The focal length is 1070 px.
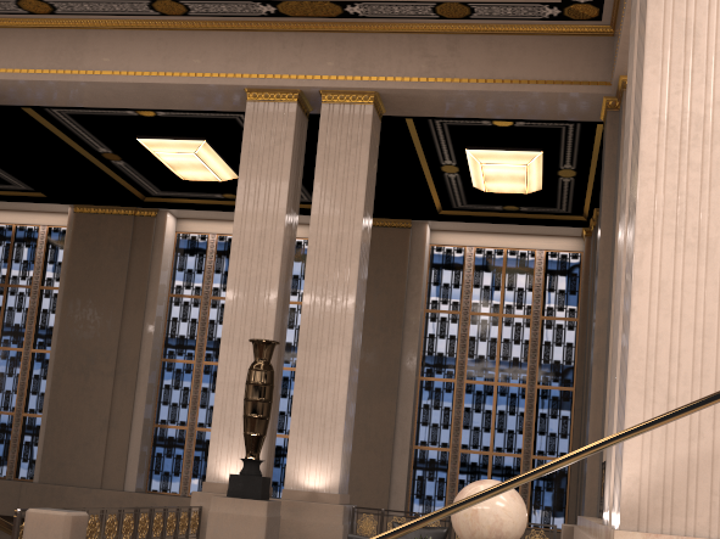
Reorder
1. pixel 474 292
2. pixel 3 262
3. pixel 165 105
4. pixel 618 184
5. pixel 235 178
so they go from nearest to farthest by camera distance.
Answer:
pixel 618 184
pixel 165 105
pixel 235 178
pixel 474 292
pixel 3 262

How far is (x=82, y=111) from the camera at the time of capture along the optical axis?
54.5 ft

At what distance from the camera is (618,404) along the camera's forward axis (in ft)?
24.1

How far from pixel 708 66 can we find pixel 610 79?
6.74m

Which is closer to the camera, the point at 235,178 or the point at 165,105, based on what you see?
the point at 165,105

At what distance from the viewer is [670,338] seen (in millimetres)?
6733

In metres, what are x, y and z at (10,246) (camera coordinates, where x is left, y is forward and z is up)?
(7.43, 22.82, 0.48)

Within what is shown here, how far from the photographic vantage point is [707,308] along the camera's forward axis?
6731 mm

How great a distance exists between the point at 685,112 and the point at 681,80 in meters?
0.22

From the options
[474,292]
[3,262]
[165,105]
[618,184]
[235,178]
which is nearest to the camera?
[618,184]

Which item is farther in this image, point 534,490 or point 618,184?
point 534,490

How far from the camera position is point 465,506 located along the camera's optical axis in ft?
19.9

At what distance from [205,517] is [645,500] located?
25.5ft

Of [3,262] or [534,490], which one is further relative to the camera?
[3,262]

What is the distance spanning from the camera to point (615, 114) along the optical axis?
45.0 feet

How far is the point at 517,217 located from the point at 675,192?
528 inches

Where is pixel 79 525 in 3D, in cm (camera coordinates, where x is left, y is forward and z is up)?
(225, 849, -205)

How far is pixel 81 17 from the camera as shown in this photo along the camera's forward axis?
1496 cm

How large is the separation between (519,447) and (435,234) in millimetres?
4485

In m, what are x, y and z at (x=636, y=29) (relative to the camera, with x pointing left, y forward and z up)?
(-2.10, 8.28, 1.82)

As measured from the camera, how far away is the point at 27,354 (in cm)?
2222

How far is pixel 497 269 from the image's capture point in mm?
21017

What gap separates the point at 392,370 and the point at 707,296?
1371 centimetres
